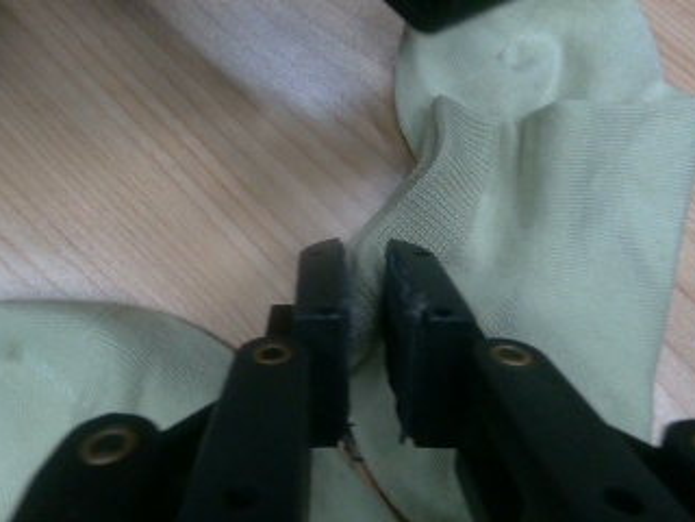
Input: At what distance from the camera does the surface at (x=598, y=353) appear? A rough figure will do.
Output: 9 centimeters
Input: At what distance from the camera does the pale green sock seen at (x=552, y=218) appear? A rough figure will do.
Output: 10 centimeters
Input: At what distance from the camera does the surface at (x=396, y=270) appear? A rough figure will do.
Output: 9 centimeters
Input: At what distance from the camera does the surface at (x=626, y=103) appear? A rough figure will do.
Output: 10 centimeters
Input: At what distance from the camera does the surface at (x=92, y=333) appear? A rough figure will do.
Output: 8 centimeters
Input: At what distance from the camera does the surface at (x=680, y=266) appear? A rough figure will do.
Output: 13 centimeters
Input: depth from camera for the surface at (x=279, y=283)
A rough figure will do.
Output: 11 centimeters
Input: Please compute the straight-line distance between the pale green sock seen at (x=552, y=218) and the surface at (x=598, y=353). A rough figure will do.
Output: 3 centimeters
